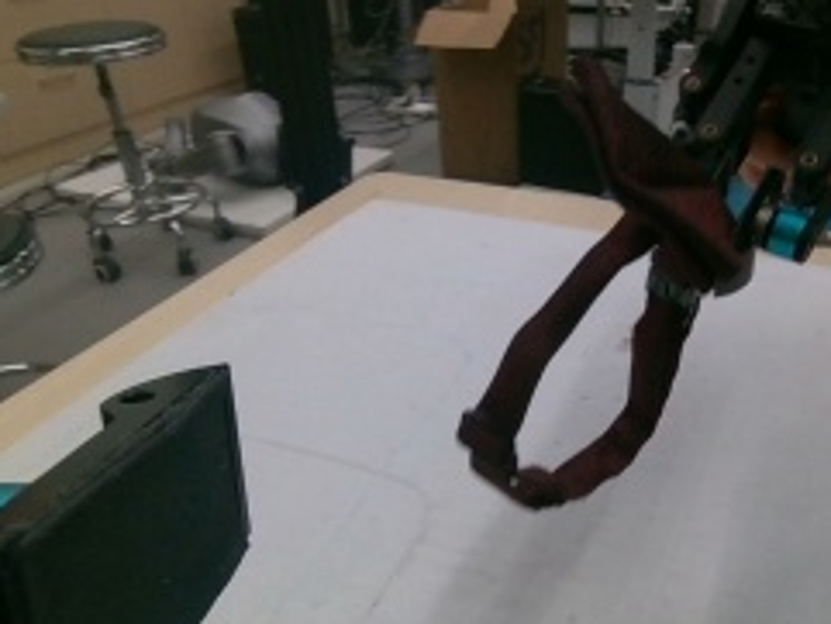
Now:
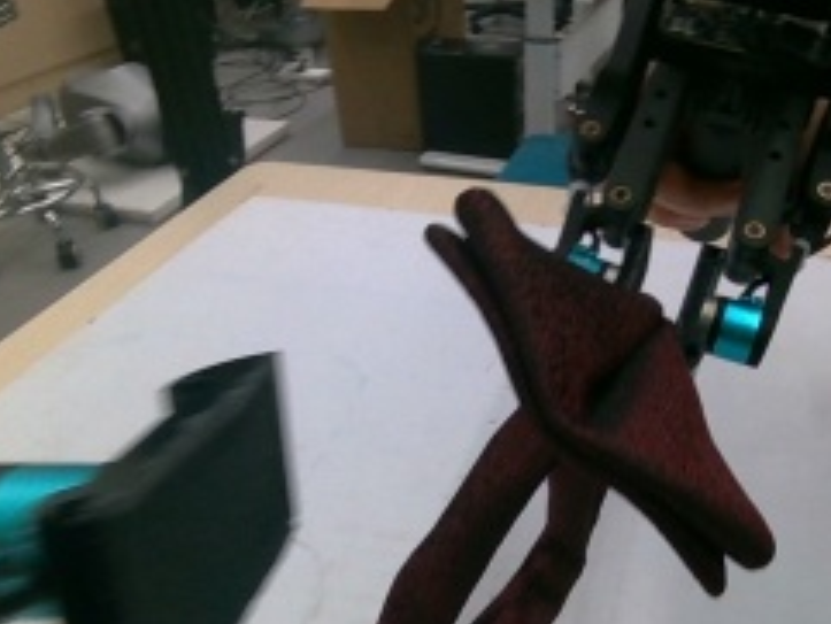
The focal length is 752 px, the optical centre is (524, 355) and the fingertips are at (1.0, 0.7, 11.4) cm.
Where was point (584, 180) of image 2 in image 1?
[684, 121]
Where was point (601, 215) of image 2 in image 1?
[694, 147]
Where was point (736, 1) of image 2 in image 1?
out of view
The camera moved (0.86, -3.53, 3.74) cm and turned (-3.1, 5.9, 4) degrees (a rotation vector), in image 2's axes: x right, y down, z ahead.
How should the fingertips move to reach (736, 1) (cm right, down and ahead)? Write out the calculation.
Same point in image 1: out of view, so can't triangulate
Estimated depth ~ 20.4 cm
Right of the camera = (x - centre x) * depth / focal length = (736 - 524) * 20.4 / 752 = 5.8 cm
Down from the camera = (y - centre y) * depth / focal length = (1 - 355) * 20.4 / 752 = -9.6 cm
Offset = (right, down, depth) - fingertips = (5.8, -9.6, 20.4) - (1.0, 0.7, 11.4) = (4.8, -10.3, 9.0) cm
Between the fingers? no
